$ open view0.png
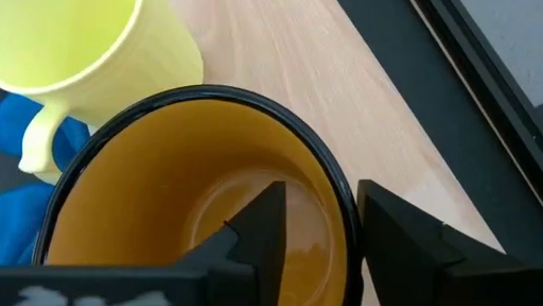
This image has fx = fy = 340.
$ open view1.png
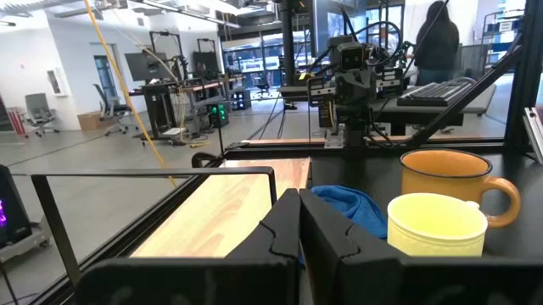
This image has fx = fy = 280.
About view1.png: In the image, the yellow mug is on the right.
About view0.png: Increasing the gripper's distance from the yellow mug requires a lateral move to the right.
